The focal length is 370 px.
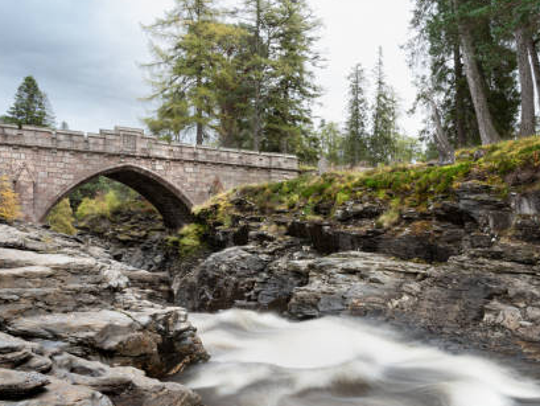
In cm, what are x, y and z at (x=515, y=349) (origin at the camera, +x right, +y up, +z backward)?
(387, -231, -528)

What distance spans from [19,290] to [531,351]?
7316 millimetres

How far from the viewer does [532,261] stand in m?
6.41

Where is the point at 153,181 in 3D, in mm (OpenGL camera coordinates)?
(-6565, 1139, -22511)

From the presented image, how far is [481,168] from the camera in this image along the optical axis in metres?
8.83

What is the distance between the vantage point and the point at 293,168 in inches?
940

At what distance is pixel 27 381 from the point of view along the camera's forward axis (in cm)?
276

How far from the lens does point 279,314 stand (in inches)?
392

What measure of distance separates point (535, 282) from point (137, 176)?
20746 mm

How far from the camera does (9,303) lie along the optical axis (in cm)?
494

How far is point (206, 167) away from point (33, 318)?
18678mm

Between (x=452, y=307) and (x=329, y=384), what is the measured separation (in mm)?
3095

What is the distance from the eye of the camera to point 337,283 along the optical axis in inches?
348

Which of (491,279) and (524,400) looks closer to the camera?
(524,400)

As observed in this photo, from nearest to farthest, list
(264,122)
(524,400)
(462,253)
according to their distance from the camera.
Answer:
(524,400) → (462,253) → (264,122)

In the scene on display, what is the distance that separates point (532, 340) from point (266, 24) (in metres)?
28.7

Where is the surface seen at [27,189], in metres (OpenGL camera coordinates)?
(-11.98, 0.56, -20.20)

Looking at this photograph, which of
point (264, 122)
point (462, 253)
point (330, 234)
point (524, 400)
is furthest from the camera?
point (264, 122)

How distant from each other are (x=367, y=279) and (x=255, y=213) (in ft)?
25.9

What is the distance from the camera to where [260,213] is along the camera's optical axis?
51.0 feet

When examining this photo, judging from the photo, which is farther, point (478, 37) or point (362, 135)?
point (362, 135)

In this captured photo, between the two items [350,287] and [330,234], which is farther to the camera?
[330,234]

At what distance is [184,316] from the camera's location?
21.0 ft
